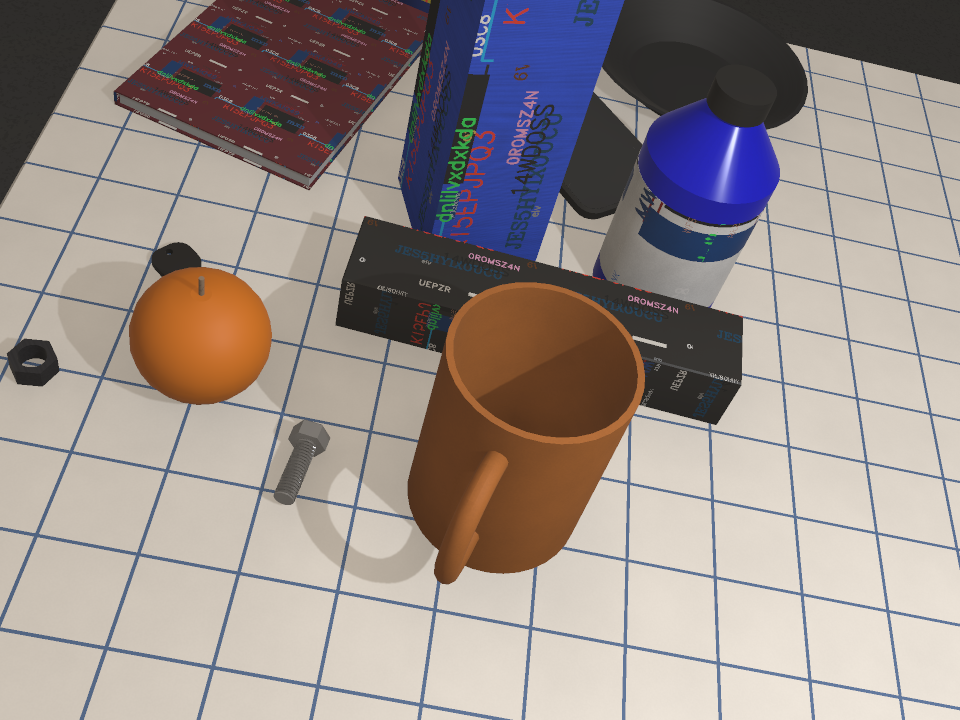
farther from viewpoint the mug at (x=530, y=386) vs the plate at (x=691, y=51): the plate
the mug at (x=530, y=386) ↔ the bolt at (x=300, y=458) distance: 11 cm
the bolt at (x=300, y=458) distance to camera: 50 cm
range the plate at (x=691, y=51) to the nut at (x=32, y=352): 49 cm
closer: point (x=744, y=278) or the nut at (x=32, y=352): the nut at (x=32, y=352)
